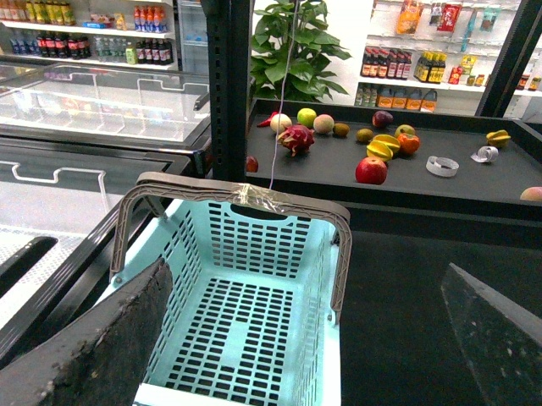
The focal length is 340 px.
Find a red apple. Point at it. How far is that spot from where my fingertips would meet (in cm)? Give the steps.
Where the fingertips would meet: pixel (305, 268), depth ≈ 10.2 cm
Red apple: pixel (371, 171), depth ≈ 104.2 cm
Forward = object depth − fingertip depth = 104.2 − 10.2 = 94.0 cm
Right of the fingertips ≈ 29.9 cm
Down from the fingertips ≈ -13.1 cm
Total distance = √(forward² + right² + down²) = √(94.0² + 29.9² + (-13.1)²) = 99.5 cm
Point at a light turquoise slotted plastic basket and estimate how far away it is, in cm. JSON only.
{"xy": [249, 337], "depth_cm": 58.3}
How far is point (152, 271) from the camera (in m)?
0.088
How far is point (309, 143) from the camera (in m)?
1.224
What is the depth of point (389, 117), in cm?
149.0
